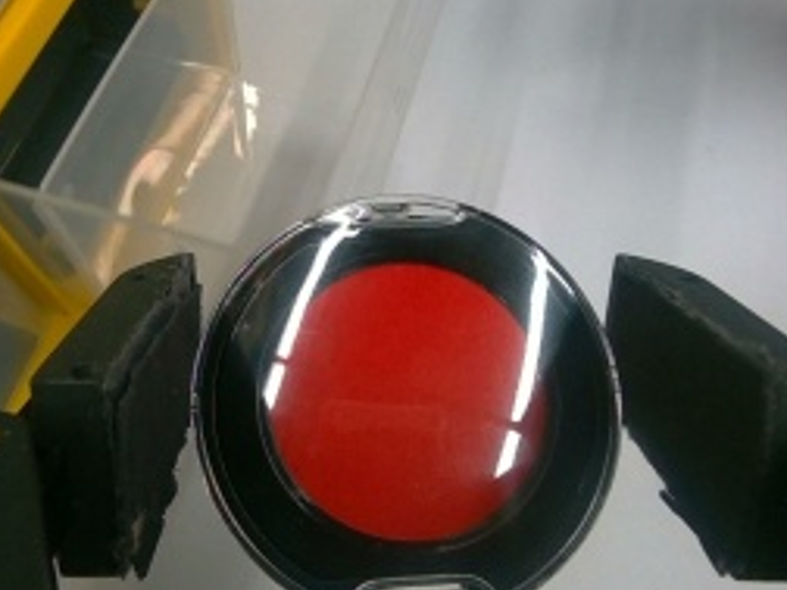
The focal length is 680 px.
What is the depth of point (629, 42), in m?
0.329
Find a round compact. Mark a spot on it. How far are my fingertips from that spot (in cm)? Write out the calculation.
Where the fingertips would meet: at (401, 304), depth: about 11.4 cm
Round compact: at (410, 413), depth: about 8.2 cm
Forward = object depth - fingertip depth = 8.2 - 11.4 = -3.2 cm
Right of the fingertips: about -0.2 cm
Down from the fingertips: about 1.1 cm
Distance = sqrt(forward^2 + right^2 + down^2) = sqrt((-3.2)^2 + (-0.2)^2 + 1.1^2) = 3.4 cm
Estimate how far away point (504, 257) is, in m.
0.088
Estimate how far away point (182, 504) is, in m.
0.231
